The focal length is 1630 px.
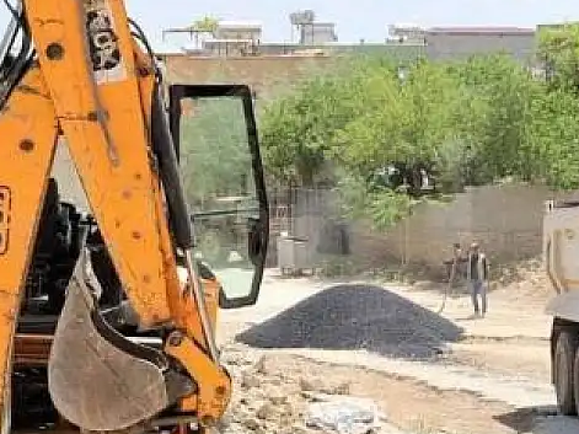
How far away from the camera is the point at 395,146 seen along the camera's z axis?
4123 cm

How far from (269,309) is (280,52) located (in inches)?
1812

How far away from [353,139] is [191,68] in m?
23.5

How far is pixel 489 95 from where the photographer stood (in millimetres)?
40286

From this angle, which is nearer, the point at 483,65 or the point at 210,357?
the point at 210,357

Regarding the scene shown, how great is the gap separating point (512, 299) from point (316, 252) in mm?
9003

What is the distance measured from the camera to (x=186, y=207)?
868cm

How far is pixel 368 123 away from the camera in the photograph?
138 feet

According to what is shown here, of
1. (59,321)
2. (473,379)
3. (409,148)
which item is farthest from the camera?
(409,148)

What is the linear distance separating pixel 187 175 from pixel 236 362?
30.0 ft

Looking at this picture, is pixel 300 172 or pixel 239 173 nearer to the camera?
pixel 239 173

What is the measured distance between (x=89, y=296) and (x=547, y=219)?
10.8 metres

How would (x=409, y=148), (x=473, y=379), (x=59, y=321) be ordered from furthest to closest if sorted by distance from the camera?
(x=409, y=148) > (x=473, y=379) > (x=59, y=321)

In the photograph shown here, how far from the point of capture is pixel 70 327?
845 cm

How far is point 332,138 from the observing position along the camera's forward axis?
4534 centimetres

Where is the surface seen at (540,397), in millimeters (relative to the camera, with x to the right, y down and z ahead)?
(3172, 2288, 20487)

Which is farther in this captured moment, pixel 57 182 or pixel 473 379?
pixel 473 379

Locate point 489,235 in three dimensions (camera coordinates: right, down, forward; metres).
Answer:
(4.84, 0.45, 39.20)

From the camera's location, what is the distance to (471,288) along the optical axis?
3270cm

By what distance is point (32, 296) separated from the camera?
370 inches

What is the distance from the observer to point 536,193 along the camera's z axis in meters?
39.0

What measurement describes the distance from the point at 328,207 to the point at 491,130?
621cm

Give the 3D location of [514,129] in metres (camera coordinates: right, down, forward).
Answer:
(5.47, -2.12, 39.38)
